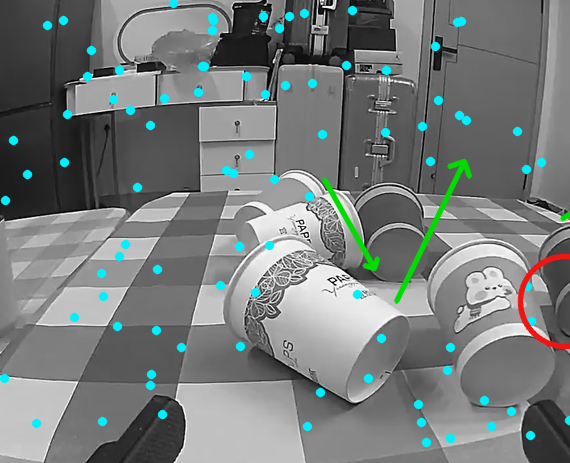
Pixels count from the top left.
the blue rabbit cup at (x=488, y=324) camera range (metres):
0.20
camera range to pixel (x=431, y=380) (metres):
0.23
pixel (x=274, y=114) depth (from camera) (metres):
1.91
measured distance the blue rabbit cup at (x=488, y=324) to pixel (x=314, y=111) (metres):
1.83
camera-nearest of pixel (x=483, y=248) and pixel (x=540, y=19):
pixel (x=483, y=248)
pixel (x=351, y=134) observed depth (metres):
1.95
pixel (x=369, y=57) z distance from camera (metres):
2.00
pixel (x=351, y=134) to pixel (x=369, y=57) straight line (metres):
0.47
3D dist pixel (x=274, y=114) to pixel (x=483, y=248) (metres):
1.77
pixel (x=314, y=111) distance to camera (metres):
1.91
